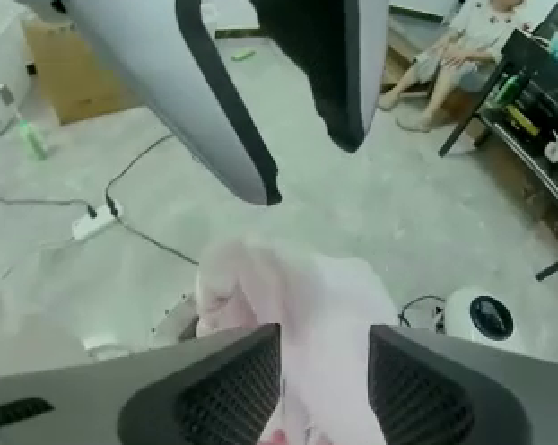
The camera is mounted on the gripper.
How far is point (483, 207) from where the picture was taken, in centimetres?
approximately 133 cm
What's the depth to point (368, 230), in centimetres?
approximately 119 cm
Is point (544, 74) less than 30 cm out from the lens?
no
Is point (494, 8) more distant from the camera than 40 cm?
yes
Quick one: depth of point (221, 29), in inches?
approximately 72 in
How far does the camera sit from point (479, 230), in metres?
approximately 1.24 m
